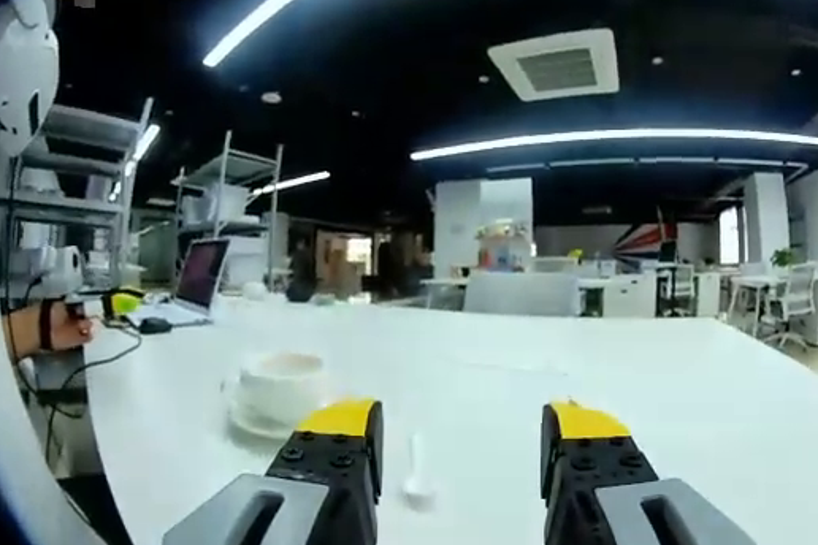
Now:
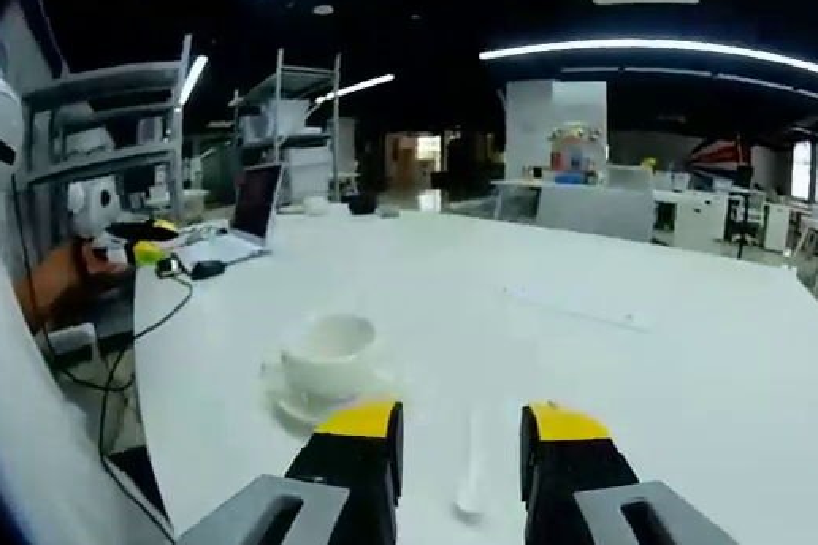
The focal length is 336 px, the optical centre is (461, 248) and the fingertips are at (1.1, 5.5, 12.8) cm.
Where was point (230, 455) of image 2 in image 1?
[184, 468]
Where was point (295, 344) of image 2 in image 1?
[253, 366]
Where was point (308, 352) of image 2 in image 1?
[266, 372]
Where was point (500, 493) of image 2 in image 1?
[452, 484]
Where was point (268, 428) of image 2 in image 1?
[222, 447]
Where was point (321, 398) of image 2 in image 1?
[274, 418]
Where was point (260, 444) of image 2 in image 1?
[215, 459]
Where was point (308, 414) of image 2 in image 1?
[265, 429]
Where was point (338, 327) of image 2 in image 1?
[290, 358]
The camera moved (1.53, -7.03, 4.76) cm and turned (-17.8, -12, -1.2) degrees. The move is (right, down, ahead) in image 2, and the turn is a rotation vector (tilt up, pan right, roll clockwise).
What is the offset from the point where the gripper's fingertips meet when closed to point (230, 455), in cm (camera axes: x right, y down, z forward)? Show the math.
In image 1: (184, 468)
Lens distortion: noticeable, but triangulation still works here
Without the rotation = (184, 468) rotated by (17.8, 12, 1.2) degrees = (308, 320)
Parallax in y = 320 - 455 = -135 px
Pixels from centre = 320 - 248 = 72 px
Depth = (focal length * move down - pixels from centre * move ahead) / parallax = (336 * (-7.03) - 72 * 4.76) / (-135) = (-2362.08 - 342.72) / (-135) = -2704.8 / (-135) = 20.0 cm
Right of the camera: about -20.3 cm
Down from the camera: about 18.3 cm
From the fingertips = (right, down, depth) - fingertips = (-20.3, 18.3, 20.0) - (1.1, 5.5, 12.8) = (-21.4, 12.8, 7.2) cm
Between the fingers? no
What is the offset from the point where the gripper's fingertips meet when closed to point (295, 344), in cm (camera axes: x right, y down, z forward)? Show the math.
In image 1: (253, 366)
Lens distortion: too large to triangulate
Depth by eye: about 29.6 cm
Right of the camera: about -16.5 cm
Down from the camera: about 9.6 cm
From the fingertips = (right, down, depth) - fingertips = (-16.5, 9.6, 29.6) - (1.1, 5.5, 12.8) = (-17.6, 4.1, 16.8) cm
Between the fingers? no
